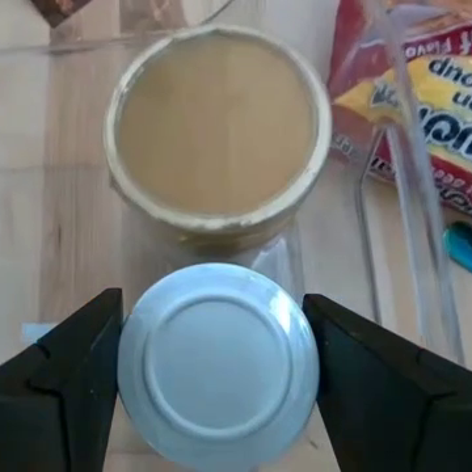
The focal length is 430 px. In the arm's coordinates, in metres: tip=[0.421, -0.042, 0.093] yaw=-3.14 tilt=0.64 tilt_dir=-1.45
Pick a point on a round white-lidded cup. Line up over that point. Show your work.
Round white-lidded cup: pixel (219, 365)
Spot straight below the gripper: (215, 310)
Gap right in the picture ≈ 0.000 m
Gap up in the picture ≈ -0.014 m
Picture right, in the arm's axes = (cos(yaw), sin(yaw)) = (cos(-3.14), sin(-3.14)) = (-1.000, -0.002)
Picture up, in the arm's axes = (-sin(yaw), cos(yaw)) = (0.002, -1.000)
Move = gap right × picture right + gap up × picture up = 0.000 × (-1.000, -0.002) + (-0.014) × (0.002, -1.000) = (0.000, 0.014) m
Goal = tip + move = (0.421, -0.042) + (0.000, 0.014) = (0.421, -0.028) m
Length of the move = √(0.000² + 0.014²) = 0.014 m
Already lined up (within 0.02 m)? 0.014 < 0.02, so yes
